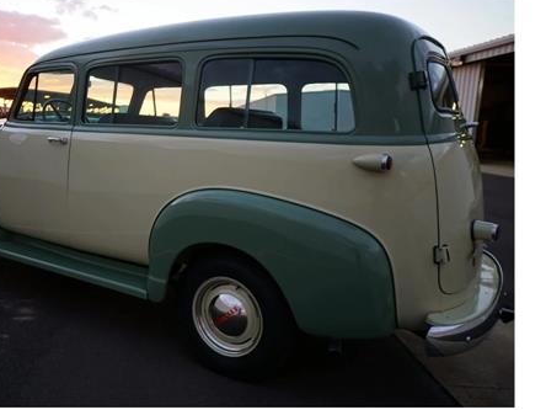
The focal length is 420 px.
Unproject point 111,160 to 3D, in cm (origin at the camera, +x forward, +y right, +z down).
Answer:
(291, -112, -31)

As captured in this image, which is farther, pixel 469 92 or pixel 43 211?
pixel 469 92

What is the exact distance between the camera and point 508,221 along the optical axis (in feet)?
21.2

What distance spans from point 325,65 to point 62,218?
2.29 meters

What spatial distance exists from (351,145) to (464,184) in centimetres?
75

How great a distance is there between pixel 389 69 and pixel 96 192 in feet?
6.94

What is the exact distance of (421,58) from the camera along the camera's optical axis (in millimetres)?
2248

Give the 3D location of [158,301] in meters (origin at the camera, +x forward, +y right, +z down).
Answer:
(2.66, -0.72, 0.60)

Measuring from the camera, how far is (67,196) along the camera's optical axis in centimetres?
316

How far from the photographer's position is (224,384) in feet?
8.12

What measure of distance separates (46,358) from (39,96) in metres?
2.19

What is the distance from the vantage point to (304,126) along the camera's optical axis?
2317 mm

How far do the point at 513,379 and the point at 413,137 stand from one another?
1.69 metres

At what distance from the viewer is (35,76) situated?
3637mm

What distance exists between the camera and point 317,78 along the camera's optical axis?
231cm

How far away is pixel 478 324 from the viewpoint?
86.6 inches

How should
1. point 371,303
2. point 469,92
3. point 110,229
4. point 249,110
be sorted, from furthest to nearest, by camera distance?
point 469,92
point 110,229
point 249,110
point 371,303

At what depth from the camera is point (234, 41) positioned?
2503 mm

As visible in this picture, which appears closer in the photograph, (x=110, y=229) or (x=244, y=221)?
(x=244, y=221)

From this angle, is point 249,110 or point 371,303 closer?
point 371,303

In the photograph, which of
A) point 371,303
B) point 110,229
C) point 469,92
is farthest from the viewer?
point 469,92

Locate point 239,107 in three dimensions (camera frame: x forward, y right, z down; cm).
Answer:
(253, -20, -59)

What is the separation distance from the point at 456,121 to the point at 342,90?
875 millimetres
